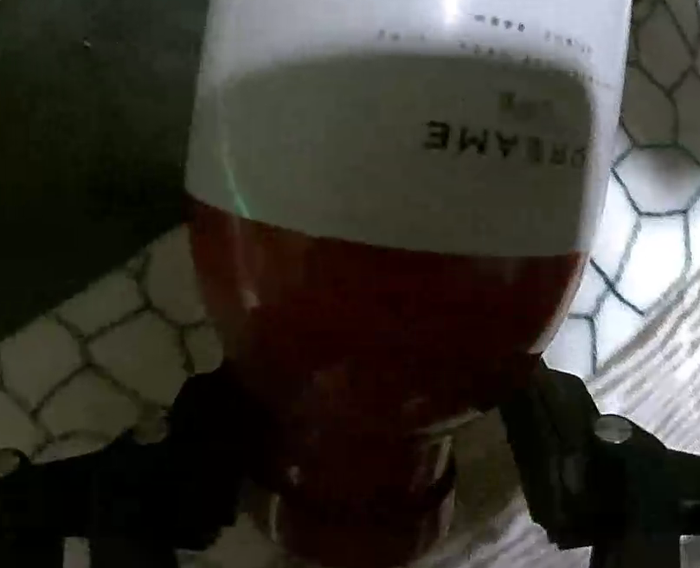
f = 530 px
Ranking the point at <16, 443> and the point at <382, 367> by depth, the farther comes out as the point at <16, 443>.
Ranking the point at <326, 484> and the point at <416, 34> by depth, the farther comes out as the point at <326, 484>.
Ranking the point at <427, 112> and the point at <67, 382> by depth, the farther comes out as the point at <67, 382>.
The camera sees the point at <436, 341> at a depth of 76 mm.
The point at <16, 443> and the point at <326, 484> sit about 80 mm from each other.
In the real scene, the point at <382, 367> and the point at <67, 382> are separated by 82 mm, point to point.
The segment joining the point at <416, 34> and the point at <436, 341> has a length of 42 mm.
